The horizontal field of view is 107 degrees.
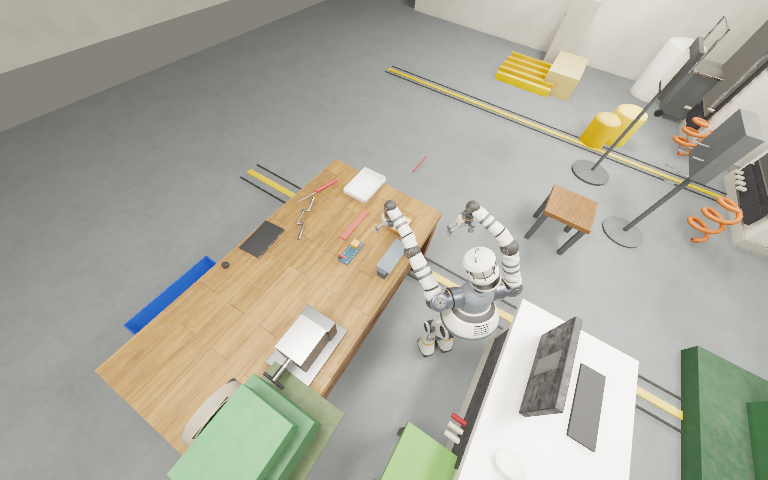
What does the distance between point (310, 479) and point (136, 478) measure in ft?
3.605

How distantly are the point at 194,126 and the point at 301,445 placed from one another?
13.672ft

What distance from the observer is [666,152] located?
14.120 ft

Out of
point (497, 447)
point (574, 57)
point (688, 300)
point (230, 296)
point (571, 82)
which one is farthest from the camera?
point (574, 57)

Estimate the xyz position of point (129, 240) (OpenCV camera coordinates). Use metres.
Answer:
(-2.463, 0.005, 2.792)

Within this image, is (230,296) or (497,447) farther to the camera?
(230,296)

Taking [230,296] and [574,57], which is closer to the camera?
[230,296]

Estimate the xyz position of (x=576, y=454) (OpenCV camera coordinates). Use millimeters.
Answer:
(984, 1097, 1475)

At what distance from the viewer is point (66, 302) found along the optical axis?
2420 mm

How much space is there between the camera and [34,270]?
2553 millimetres

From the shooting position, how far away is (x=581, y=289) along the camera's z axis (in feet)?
9.427

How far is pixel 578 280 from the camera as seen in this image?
2.929 m

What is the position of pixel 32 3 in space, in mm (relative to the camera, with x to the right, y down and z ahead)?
(-4964, -3340, 4074)

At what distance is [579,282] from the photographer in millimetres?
2917

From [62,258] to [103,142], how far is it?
1684 millimetres

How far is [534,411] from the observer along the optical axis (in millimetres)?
1421

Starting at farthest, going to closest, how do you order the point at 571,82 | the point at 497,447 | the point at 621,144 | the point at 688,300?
the point at 571,82 > the point at 621,144 > the point at 688,300 > the point at 497,447

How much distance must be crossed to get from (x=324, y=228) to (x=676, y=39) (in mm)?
6511

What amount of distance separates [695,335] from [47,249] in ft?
19.941

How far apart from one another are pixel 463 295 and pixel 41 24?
6990mm

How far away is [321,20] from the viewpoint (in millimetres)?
6006

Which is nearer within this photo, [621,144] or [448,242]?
[448,242]

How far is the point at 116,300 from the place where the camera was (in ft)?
8.075
